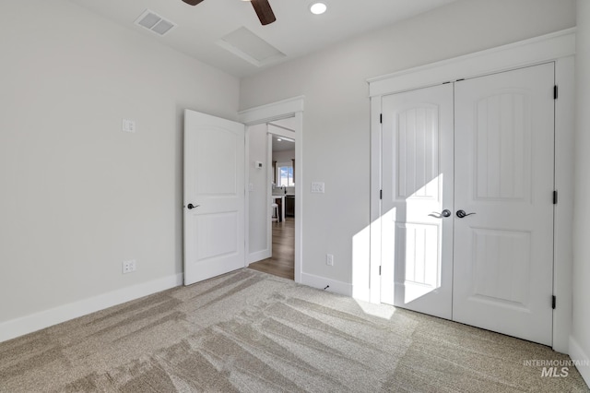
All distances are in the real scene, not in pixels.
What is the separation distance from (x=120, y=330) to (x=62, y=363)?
41 cm

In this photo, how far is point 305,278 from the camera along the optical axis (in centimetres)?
319

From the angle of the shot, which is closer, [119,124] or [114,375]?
[114,375]

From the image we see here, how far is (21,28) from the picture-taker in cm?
208

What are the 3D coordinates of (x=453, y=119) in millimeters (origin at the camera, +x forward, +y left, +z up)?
(2256, -1366, 665)

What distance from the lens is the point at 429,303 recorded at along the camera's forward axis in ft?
7.88

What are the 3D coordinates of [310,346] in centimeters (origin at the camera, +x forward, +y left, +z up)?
(192, -11, -110)

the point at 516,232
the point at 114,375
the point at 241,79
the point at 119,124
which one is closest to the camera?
the point at 114,375

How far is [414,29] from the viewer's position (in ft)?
8.09

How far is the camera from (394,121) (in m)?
2.57

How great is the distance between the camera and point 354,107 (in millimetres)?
2812

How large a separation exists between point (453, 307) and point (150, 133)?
3485mm

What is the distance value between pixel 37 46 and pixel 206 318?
2696 millimetres

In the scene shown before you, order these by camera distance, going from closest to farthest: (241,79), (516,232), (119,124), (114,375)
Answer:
1. (114,375)
2. (516,232)
3. (119,124)
4. (241,79)

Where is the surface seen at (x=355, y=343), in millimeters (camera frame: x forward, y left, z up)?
(1960, -453, -1104)

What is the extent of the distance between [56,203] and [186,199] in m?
1.15

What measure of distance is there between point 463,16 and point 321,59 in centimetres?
140

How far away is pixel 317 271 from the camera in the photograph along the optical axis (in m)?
3.11

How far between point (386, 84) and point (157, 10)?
7.49 ft

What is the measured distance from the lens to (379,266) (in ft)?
8.77

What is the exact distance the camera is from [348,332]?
212 cm

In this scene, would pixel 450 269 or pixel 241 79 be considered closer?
pixel 450 269

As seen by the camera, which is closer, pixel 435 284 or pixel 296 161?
pixel 435 284
